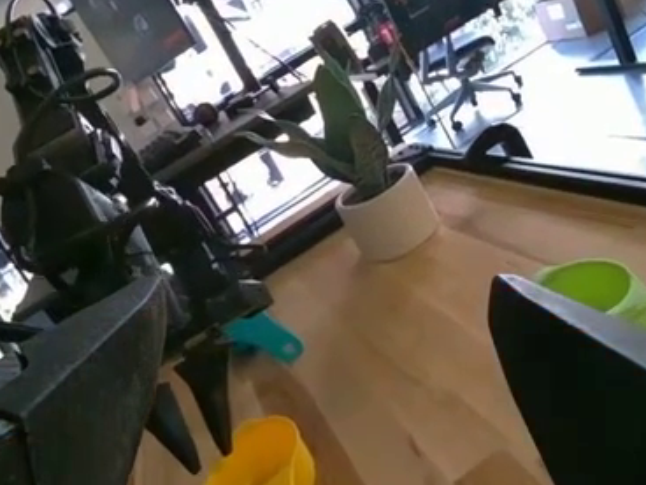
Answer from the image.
How much farther forward along the gripper's pointing direction is the yellow cup than the fingertips? A rough figure will do.
roughly 206 mm
Need the left-right offset of the yellow cup wrt the fingertips. A rough figure will do.
left 23 mm
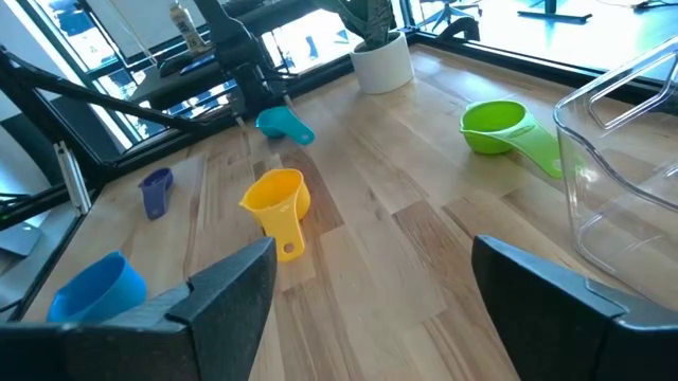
How much farther forward along the gripper's pointing direction is the yellow cup than the fingertips? A rough figure will do.
roughly 210 mm
Need the left-right offset of the yellow cup wrt the fingertips. A rough figure will do.
left 77 mm
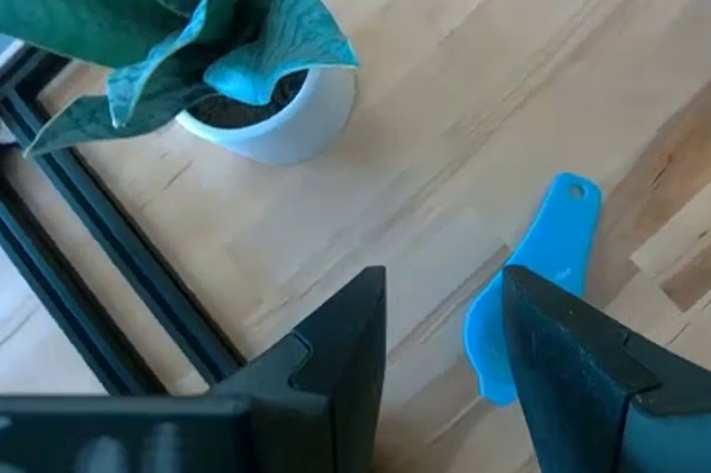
How much farther forward along the gripper's pointing direction is the green plant than the fingertips? A rough figure will do.
roughly 143 mm
Need the left-right offset of the white pot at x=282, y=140 wrt the fingertips. A rough figure will do.
left 79 mm
